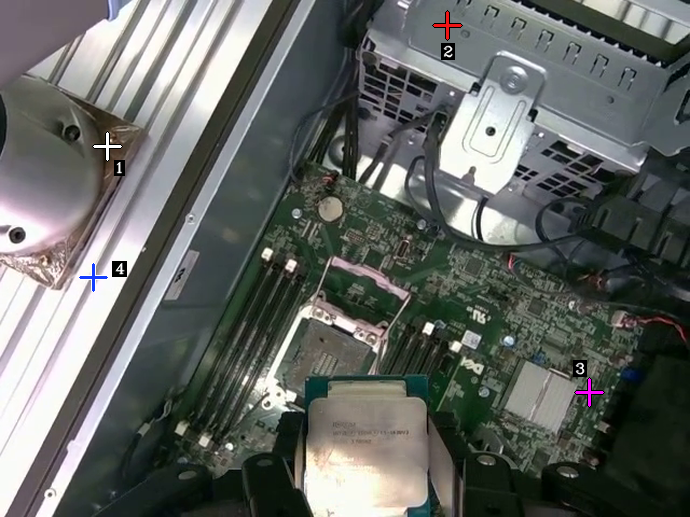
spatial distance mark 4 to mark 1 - 114 mm
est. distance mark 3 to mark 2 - 288 mm
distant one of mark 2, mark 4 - mark 4
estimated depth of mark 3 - 331 mm
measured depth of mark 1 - 366 mm
